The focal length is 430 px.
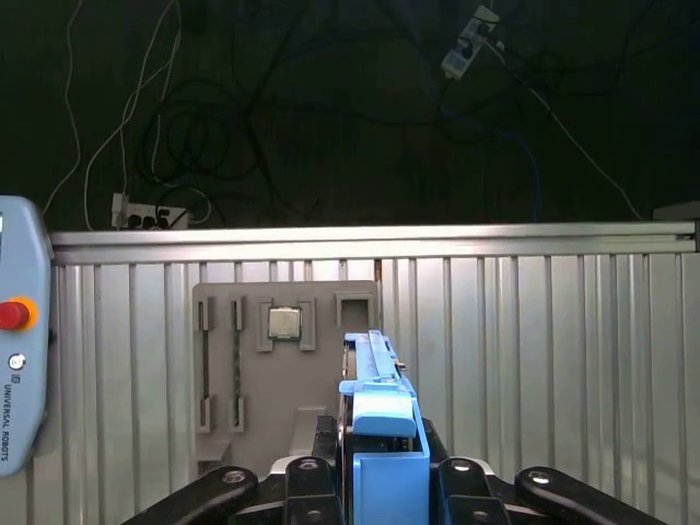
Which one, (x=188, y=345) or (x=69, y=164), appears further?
(x=69, y=164)

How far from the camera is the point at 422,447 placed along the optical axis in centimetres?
12.4

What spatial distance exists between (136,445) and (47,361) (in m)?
0.137

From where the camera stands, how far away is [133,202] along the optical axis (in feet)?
4.309

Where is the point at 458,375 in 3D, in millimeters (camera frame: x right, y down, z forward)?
(126, 124, 500)

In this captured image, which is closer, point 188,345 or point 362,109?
point 188,345

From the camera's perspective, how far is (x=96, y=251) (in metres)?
0.486

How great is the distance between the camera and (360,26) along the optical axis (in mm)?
1328

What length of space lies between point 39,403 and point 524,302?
54.3 centimetres

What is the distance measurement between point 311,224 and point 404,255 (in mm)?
857

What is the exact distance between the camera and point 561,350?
505 mm

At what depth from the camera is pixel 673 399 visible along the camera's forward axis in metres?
0.510

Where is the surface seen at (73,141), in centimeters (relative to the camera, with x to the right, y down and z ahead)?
(-85.3, -39.2, 132.2)

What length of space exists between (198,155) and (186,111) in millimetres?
145

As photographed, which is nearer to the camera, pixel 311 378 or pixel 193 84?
pixel 311 378

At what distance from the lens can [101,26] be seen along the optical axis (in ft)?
4.366

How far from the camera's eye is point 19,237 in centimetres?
44.8
